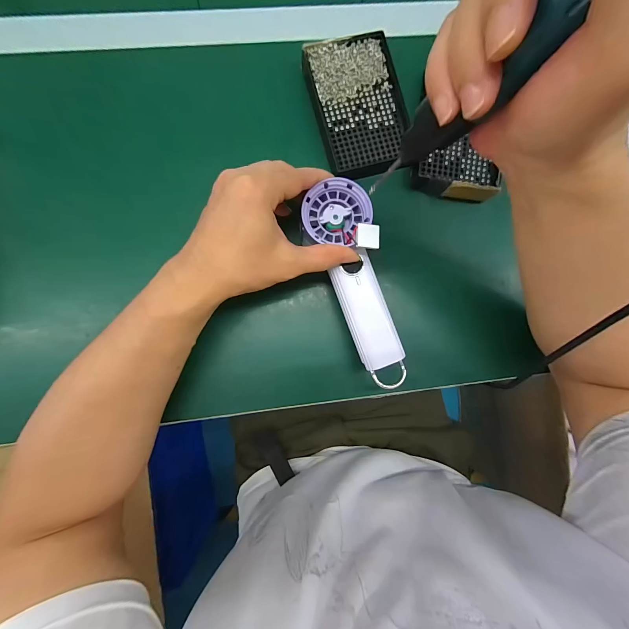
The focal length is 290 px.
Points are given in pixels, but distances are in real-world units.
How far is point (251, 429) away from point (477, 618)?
34.3 centimetres

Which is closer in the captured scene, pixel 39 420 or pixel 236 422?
pixel 39 420

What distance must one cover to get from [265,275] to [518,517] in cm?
30.5

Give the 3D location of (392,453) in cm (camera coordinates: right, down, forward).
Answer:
(11.1, 19.7, 41.5)

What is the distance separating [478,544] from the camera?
0.827 ft

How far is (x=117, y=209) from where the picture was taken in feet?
1.256

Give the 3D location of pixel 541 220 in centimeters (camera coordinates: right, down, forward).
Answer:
(14.3, -5.9, 18.4)

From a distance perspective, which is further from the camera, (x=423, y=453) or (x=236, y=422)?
(x=236, y=422)

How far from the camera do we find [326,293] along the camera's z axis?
0.310 m

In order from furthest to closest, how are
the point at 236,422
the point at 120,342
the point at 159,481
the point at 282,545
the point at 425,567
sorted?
the point at 159,481 → the point at 236,422 → the point at 282,545 → the point at 425,567 → the point at 120,342

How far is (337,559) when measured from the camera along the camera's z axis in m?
0.266

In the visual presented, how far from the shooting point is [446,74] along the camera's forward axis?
13.5 centimetres

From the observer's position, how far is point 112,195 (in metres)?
0.378

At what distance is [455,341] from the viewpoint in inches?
13.57

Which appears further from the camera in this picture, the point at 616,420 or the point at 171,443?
the point at 171,443

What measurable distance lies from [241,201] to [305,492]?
0.336 meters

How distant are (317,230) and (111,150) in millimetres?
323

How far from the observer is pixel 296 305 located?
30.9 centimetres

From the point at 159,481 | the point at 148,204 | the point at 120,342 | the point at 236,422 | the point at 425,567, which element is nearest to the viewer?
the point at 120,342

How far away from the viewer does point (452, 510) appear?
0.299 meters

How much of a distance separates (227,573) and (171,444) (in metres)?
0.759

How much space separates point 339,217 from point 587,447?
0.283 m

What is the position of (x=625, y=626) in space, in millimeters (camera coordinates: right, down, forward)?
(173, 173, 162)
